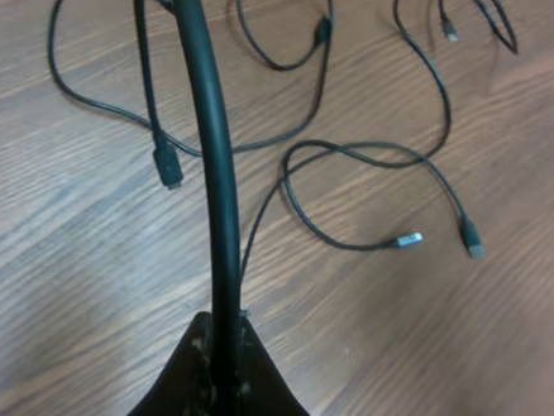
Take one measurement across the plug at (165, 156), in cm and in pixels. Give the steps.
Actual size ≈ 4.9 cm
Edges: (159, 138), (175, 187)
Size in the image = √((175 - 159)² + (187 - 138)²) = 52 px
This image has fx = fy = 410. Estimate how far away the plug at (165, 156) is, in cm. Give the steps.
Distance from the camera = focal length · actual size / size in the image = 410 · 4.9 / 52 = 38.6 cm
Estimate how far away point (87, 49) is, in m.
0.39
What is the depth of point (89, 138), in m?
0.37
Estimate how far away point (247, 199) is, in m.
0.40
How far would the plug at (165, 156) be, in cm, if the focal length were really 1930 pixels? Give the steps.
Distance from the camera = focal length · actual size / size in the image = 1930 · 4.9 / 52 = 181.9 cm
